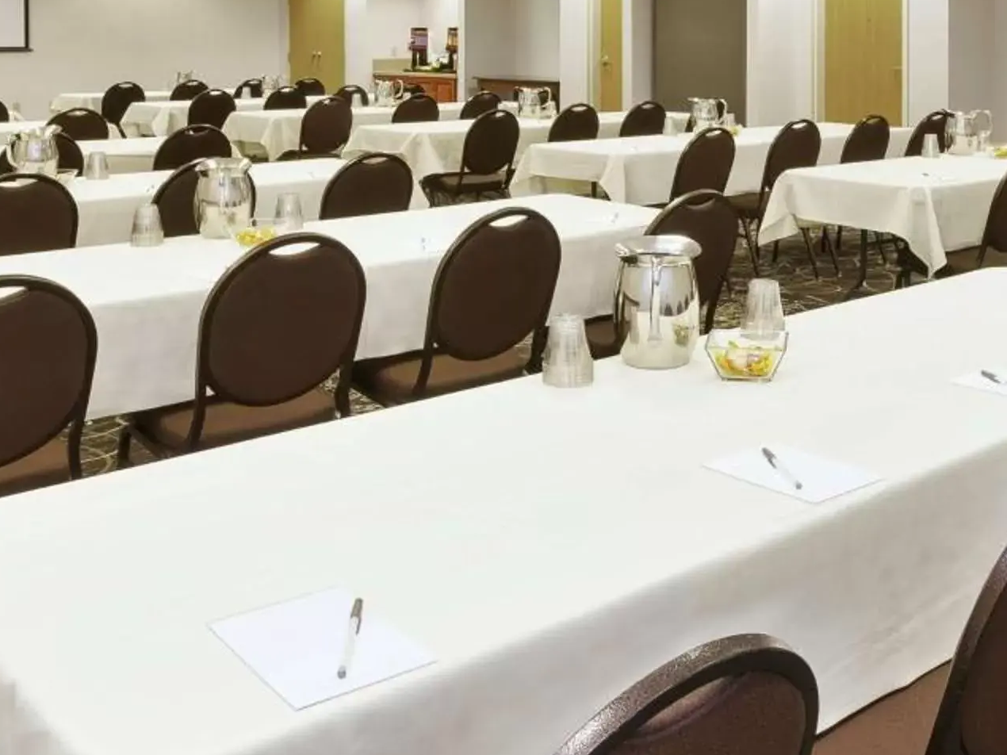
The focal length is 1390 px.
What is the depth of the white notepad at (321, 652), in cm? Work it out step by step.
Edges: (210, 627), (432, 658)
True size ≈ 24.0 cm
Size in the image = √((432 - 210)² + (658 - 627)²) = 224 px
Distance from the camera = focal length × true size / size in the image = 1390 × 24.0 / 224 = 148.9 cm
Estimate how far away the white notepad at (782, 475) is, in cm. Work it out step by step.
Edges: (708, 465), (877, 479)
True size ≈ 25.0 cm
Size in the image = √((877 - 708)² + (479 - 465)²) = 170 px
Distance from the camera = focal length × true size / size in the image = 1390 × 25.0 / 170 = 204.4 cm
